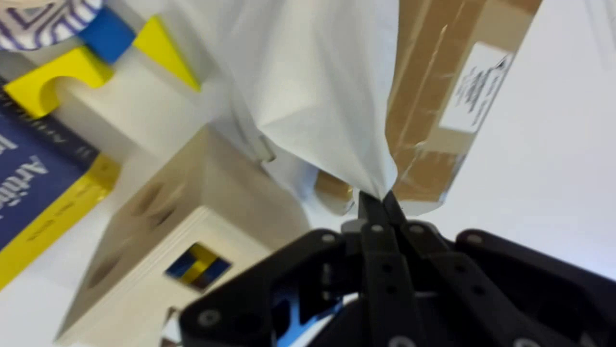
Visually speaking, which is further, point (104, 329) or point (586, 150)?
point (586, 150)

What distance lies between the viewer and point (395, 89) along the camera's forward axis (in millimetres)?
296

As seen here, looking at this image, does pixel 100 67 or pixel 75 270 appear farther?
pixel 75 270

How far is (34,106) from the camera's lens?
0.271 meters

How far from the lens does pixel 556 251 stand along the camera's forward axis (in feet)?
1.829

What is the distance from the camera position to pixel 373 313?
78 mm

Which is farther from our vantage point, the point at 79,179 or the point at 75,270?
the point at 75,270

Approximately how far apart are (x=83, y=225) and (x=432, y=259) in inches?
14.17

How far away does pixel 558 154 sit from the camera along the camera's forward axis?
455 millimetres

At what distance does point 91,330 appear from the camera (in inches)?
9.75

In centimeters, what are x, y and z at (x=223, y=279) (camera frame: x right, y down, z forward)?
(-6.5, 7.8, 26.4)

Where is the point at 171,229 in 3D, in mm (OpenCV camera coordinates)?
(-90, 35, 230)

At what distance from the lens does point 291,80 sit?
172mm

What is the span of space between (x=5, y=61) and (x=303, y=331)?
0.313 m

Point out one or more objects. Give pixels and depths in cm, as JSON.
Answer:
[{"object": "towel", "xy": [318, 86], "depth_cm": 16.8}]

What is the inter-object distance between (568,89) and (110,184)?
49.5 cm

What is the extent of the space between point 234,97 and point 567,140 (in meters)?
0.415

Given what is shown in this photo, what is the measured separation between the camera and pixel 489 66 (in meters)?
0.313
